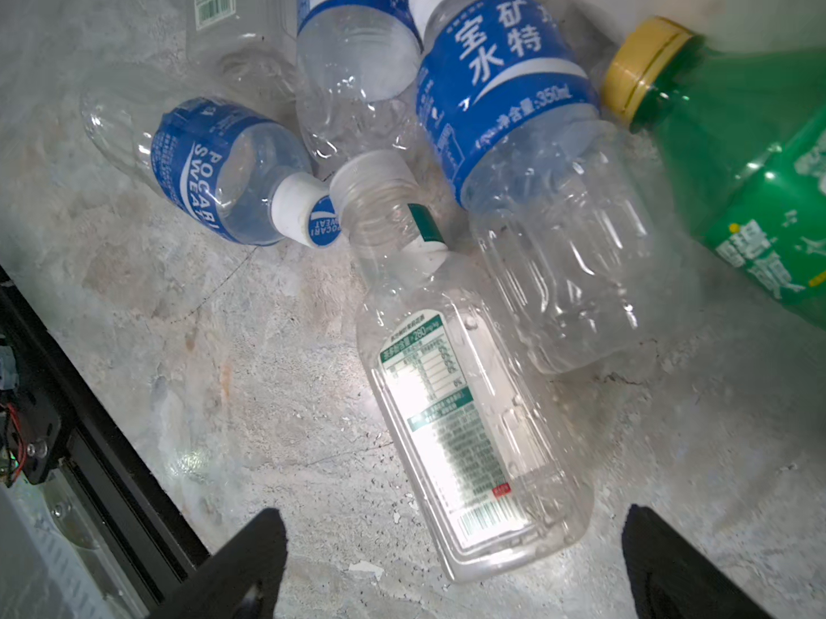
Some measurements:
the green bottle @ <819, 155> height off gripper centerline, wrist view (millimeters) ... 77 up
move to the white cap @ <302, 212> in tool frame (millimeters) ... 66 to the left, 47 up, 115 forward
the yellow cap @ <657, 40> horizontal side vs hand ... right
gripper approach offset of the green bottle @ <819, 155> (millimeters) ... 41
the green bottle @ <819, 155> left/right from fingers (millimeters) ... 95 to the right
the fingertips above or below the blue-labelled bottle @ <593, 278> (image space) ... below
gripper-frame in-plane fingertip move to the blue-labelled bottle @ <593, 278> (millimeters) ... 45 to the right, 44 up
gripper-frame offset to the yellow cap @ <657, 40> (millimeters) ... 69 to the right, 106 up, 87 forward
